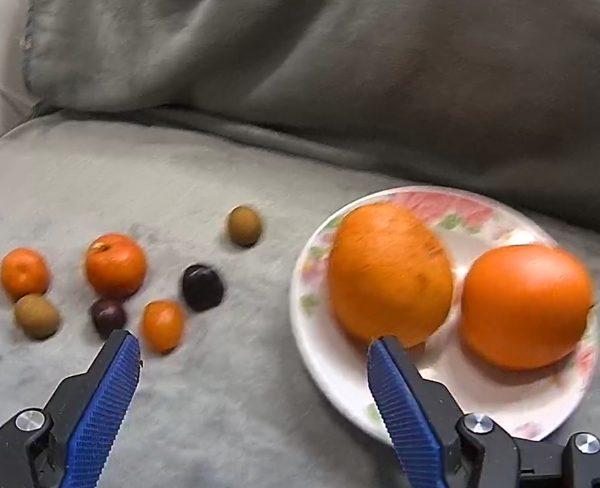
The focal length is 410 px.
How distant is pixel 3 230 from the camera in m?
0.275

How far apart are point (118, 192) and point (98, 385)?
0.261 meters

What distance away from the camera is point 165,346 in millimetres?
207

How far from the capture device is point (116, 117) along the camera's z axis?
0.401 meters

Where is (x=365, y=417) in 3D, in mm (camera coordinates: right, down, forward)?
(29, 73, 162)

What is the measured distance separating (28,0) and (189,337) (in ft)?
1.497

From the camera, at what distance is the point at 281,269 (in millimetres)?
257

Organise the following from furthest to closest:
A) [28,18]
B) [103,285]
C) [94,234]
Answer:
1. [28,18]
2. [94,234]
3. [103,285]

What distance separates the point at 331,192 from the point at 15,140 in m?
0.362

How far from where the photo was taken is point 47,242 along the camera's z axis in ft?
0.879

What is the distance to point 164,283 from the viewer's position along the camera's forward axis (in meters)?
0.246

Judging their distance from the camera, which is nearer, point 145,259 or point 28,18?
point 145,259

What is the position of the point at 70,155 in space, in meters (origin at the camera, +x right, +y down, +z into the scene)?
(-0.224, -0.087, 0.351)

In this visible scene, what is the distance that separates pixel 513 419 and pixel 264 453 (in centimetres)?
12.0

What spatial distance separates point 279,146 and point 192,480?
0.275 m

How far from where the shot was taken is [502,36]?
0.732ft

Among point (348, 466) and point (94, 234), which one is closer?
point (348, 466)

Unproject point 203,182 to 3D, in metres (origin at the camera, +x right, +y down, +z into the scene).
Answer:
(-0.076, -0.050, 0.319)

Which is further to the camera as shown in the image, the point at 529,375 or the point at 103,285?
the point at 103,285

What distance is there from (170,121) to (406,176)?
0.765 ft

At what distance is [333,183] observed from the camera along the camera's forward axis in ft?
1.049

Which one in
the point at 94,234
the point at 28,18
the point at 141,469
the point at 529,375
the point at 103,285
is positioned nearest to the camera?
the point at 141,469

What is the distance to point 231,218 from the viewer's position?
0.266m
